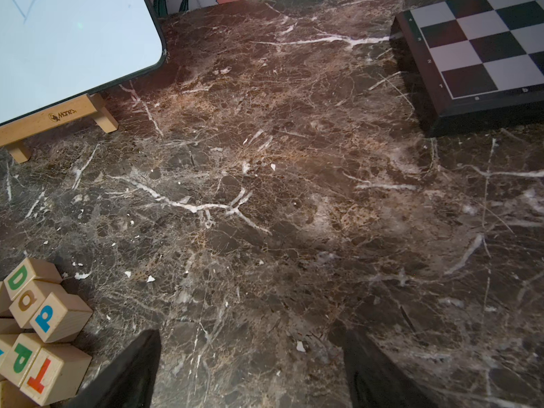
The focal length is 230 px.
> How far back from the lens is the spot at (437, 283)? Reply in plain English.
Close to 183 millimeters.
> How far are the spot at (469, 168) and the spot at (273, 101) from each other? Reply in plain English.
The distance is about 204 millimeters.
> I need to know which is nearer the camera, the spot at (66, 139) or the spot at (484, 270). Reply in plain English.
The spot at (484, 270), I think.
